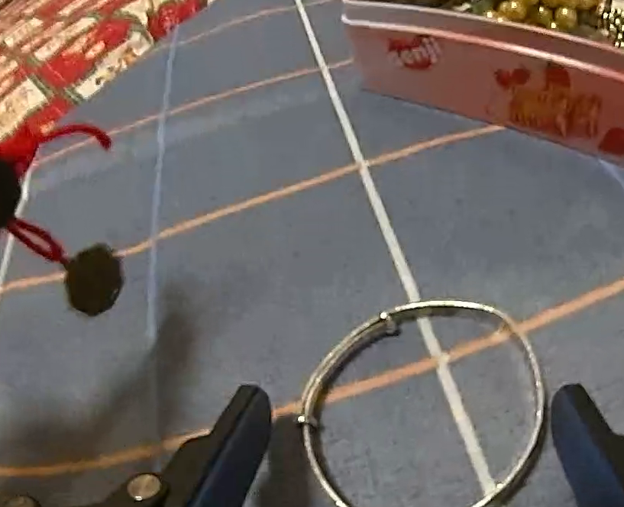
### I'd like to know which is nearer the camera: the spot at (447, 93) or the spot at (441, 284).
The spot at (441, 284)

### Give the depth of the spot at (212, 192) relative to the camera.
197 millimeters

### What's the as-the-crow-flies distance from the spot at (441, 284) to the spot at (615, 57)?
101 millimeters

### Tell me how far it is between the spot at (212, 192) and the spot at (309, 72).
92 millimeters

### Work out whether the spot at (615, 57) or the spot at (309, 72) is the more distant one.
The spot at (309, 72)

### Report the depth value at the spot at (431, 369).
125 millimeters

### Let me know the depth of the spot at (88, 98).
289 millimeters

### Estimate the distance that separates the spot at (88, 98) and the spot at (447, 93).
241 millimeters

